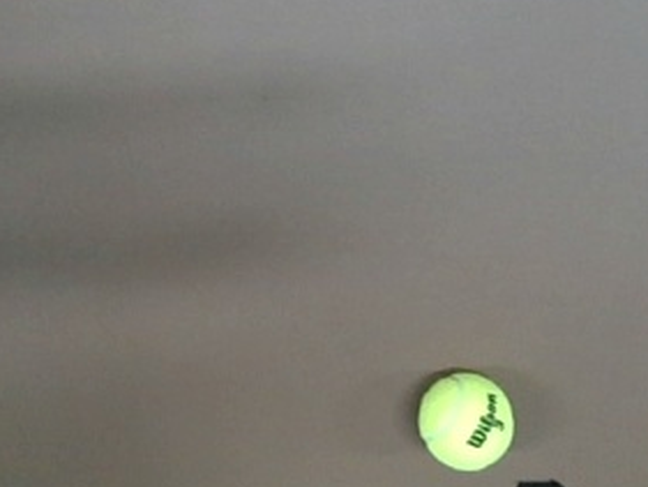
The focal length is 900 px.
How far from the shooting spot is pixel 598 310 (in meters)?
0.671

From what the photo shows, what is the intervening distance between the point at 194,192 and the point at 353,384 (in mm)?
193

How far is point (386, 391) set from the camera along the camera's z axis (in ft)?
2.306

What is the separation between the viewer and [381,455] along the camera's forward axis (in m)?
0.722

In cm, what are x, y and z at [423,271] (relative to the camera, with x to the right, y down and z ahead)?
(7.3, 2.0, 66.7)

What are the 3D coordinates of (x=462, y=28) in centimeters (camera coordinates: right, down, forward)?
(9.5, -14.8, 60.6)

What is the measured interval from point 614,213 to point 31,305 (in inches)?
17.48

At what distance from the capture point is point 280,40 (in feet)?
2.015

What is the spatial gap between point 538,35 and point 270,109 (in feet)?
0.633

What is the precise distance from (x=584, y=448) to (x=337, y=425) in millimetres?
193

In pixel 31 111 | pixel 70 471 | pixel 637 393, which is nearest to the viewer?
pixel 31 111

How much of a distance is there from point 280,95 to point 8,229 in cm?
23.3

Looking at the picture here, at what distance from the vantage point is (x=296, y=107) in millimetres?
630

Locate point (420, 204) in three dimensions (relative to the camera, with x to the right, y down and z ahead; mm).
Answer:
(70, -29, 650)

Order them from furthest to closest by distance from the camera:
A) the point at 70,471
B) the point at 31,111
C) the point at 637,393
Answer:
the point at 70,471 → the point at 637,393 → the point at 31,111

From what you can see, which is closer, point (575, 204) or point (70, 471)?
point (575, 204)

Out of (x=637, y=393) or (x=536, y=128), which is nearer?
(x=536, y=128)

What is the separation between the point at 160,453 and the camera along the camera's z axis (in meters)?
0.732

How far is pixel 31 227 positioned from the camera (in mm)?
671

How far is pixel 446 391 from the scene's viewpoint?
66.3cm

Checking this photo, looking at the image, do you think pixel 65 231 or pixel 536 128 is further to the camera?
pixel 65 231

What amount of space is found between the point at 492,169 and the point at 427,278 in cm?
9.4

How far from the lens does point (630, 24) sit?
0.599 m
